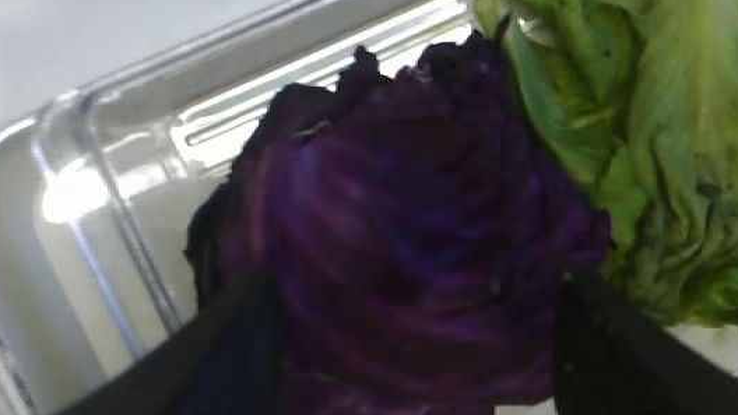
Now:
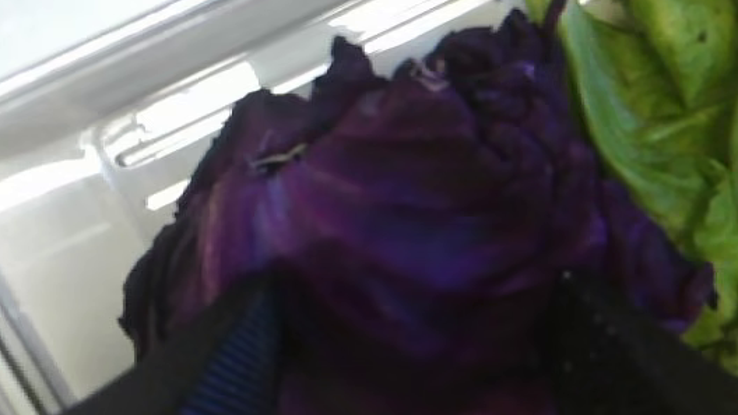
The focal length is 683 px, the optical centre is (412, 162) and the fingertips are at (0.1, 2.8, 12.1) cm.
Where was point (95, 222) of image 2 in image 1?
[167, 181]
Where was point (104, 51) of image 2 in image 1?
[189, 51]
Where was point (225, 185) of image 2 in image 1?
[270, 151]
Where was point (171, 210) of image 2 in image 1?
[226, 172]
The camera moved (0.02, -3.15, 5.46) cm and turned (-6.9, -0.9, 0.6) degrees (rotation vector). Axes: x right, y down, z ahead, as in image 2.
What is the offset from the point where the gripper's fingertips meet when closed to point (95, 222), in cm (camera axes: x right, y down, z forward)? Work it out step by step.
Match in image 1: (167, 181)
Lens distortion: small
Without the rotation = (167, 181) rotated by (6.9, 0.9, -0.6) degrees = (178, 101)
Shift in y = 101 - 222 = -121 px
Pixels from centre = 101 - 162 = -61 px
Depth = (focal length * move down - pixels from centre * move ahead) / shift = (683 * (-3.15) - (-61) * 5.46) / (-121) = (-2151.45 - (-333.06)) / (-121) = -1818.39 / (-121) = 15.0 cm
Right of the camera = (x - centre x) * depth / focal length = (95 - 412) * 15.0 / 683 = -7.0 cm
Down from the camera = (y - centre y) * depth / focal length = (222 - 162) * 15.0 / 683 = 1.3 cm
From the fingertips = (right, down, depth) - fingertips = (-7.0, 1.3, 15.0) - (0.1, 2.8, 12.1) = (-7.1, -1.5, 2.9) cm
Between the fingers? no
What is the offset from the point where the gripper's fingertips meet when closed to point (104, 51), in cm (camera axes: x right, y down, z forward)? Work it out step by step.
Match in image 1: (189, 51)
Lens distortion: small
Without the rotation = (189, 51) rotated by (6.9, 0.9, -0.6) degrees = (193, -32)
Shift in x = 193 - 104 = 89 px
Pixels from centre = 193 - 412 = -219 px
Depth = (focal length * move right - pixels from centre * move ahead) / shift = (683 * 0.02 - (-219) * 5.46) / 89 = (13.66 - (-1195.74)) / 89 = 1209.4 / 89 = 13.6 cm
Right of the camera = (x - centre x) * depth / focal length = (104 - 412) * 13.6 / 683 = -6.1 cm
Down from the camera = (y - centre y) * depth / focal length = (51 - 162) * 13.6 / 683 = -2.2 cm
From the fingertips = (right, down, depth) - fingertips = (-6.1, -2.2, 13.6) - (0.1, 2.8, 12.1) = (-6.2, -5.0, 1.5) cm
Between the fingers? no
